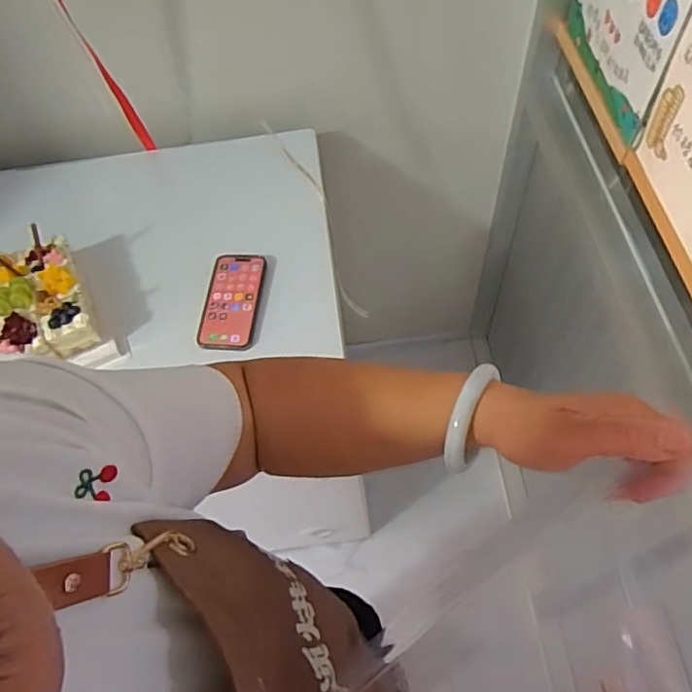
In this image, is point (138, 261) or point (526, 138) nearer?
point (138, 261)

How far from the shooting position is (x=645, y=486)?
337 millimetres

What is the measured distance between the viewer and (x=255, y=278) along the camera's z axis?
2.776 feet

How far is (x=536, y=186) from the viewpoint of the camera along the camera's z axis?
1.130 meters

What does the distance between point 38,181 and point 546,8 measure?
904mm

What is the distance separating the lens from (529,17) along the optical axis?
950 mm

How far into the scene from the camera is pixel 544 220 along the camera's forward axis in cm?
111.8

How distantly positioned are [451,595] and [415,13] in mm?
1172

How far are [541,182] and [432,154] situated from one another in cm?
21.9

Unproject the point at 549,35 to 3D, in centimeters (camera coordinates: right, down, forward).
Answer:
(32.9, -50.2, 93.9)

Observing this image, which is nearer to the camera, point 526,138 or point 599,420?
point 599,420

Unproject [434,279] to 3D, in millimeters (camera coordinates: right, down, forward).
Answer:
(210, -157, 1371)

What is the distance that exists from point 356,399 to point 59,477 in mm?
200

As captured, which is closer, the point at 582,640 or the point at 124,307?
the point at 124,307

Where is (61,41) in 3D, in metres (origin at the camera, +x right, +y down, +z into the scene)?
(-0.418, -0.448, 0.855)

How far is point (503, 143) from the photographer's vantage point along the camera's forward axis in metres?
1.126

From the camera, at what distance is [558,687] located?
113.7cm

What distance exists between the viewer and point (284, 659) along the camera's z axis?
34.2 cm

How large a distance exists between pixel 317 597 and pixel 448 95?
92.4 cm

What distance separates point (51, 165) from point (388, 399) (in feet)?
2.969

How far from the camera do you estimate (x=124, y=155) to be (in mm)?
1028

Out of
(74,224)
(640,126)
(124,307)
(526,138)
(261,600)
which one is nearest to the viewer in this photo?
(261,600)

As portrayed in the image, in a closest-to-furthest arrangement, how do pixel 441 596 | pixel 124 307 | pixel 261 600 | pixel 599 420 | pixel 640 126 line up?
1. pixel 599 420
2. pixel 261 600
3. pixel 640 126
4. pixel 124 307
5. pixel 441 596
